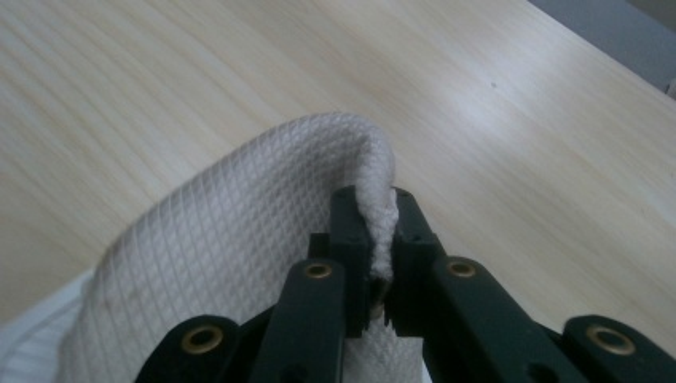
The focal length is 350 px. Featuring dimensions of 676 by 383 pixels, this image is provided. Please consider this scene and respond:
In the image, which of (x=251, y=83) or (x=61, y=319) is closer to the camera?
(x=61, y=319)

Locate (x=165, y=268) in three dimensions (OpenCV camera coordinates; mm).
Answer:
(-49, 22, 97)

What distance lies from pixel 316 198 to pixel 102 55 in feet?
0.425

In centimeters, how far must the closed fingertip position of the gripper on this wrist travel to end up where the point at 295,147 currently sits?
3.4

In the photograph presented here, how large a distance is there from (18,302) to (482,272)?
5.37 inches

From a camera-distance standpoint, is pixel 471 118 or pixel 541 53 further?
pixel 541 53

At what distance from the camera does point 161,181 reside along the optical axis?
0.137 meters

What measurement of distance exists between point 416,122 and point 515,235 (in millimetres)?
74

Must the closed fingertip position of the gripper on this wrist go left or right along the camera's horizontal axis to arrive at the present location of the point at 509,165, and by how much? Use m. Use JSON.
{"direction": "right", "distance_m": 0.082}

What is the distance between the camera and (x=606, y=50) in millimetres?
1575

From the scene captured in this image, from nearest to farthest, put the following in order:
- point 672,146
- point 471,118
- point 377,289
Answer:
1. point 377,289
2. point 471,118
3. point 672,146

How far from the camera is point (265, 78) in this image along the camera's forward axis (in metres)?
0.175

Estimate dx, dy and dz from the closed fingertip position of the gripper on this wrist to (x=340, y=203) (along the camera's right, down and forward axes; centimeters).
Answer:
(-0.8, -0.3, -1.9)

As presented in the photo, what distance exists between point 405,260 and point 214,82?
13.6cm

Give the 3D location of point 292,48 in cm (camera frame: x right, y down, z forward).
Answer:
(-2.5, -7.8, 19.0)

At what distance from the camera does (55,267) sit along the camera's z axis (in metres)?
0.115

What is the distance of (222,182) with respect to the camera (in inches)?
4.57

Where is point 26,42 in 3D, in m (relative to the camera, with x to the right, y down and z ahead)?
(-0.140, -0.067, 0.155)

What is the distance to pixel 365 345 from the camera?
0.085 meters

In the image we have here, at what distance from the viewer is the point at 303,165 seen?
0.120 meters

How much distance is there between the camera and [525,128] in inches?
7.88

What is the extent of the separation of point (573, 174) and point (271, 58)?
0.578 ft

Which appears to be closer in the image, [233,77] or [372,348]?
[372,348]

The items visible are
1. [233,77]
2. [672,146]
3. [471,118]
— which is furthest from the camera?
[672,146]

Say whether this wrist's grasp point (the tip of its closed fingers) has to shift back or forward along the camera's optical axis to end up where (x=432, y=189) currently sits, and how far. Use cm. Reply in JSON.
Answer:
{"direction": "forward", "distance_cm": 5.2}

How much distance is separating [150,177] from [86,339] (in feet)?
0.226

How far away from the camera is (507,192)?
174mm
